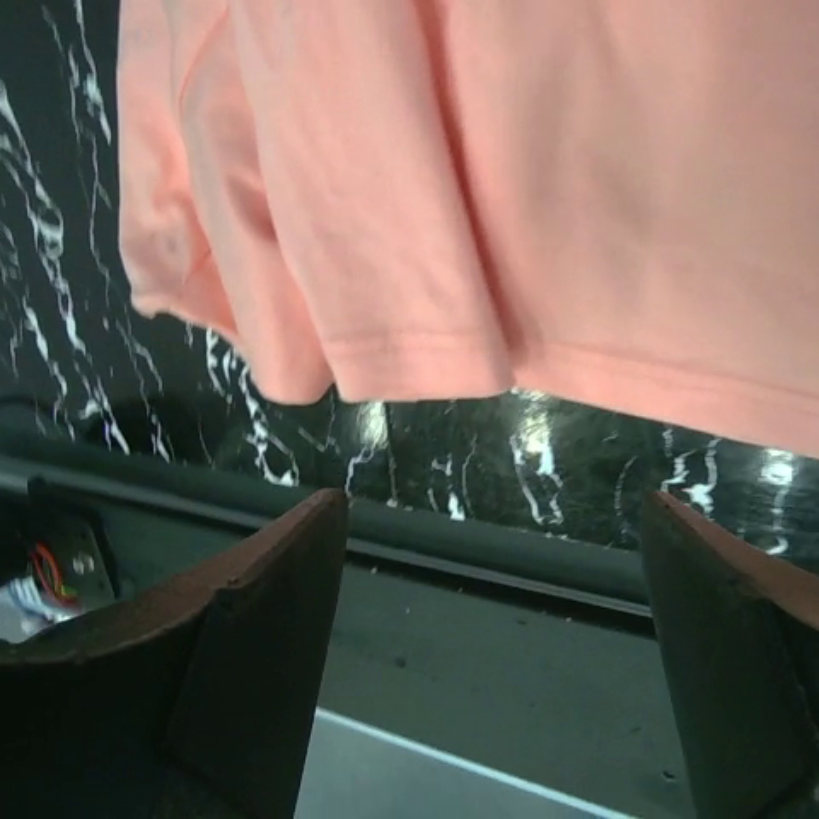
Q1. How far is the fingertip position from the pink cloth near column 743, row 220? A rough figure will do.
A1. 13 cm

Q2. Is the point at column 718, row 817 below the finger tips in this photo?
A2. yes

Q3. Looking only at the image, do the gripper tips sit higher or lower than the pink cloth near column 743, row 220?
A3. lower

